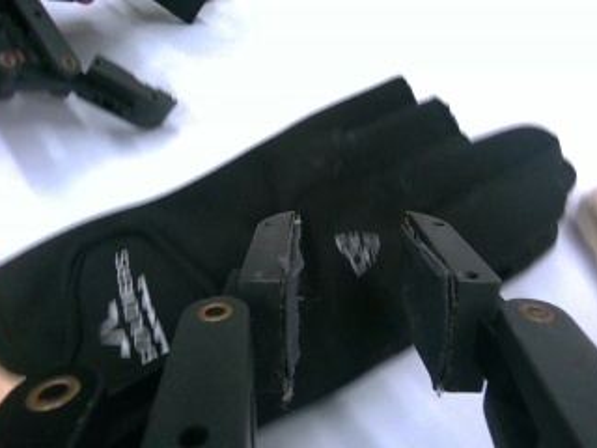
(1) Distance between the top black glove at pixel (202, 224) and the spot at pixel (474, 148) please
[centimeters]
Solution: It comes to 12.3 centimeters.
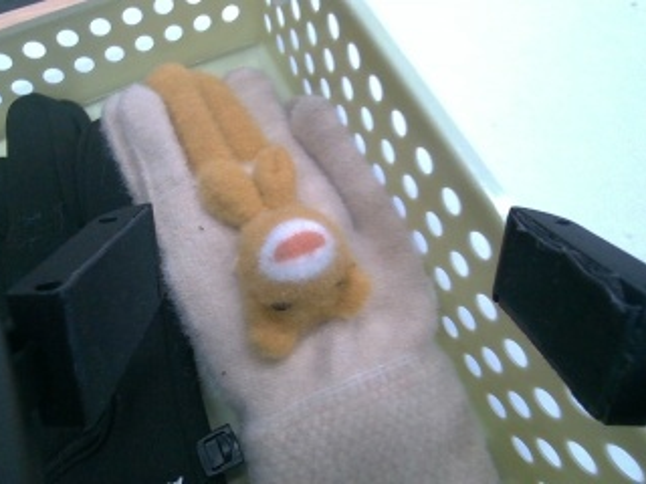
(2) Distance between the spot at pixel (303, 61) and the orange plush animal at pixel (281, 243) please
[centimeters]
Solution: It comes to 9.9 centimeters.
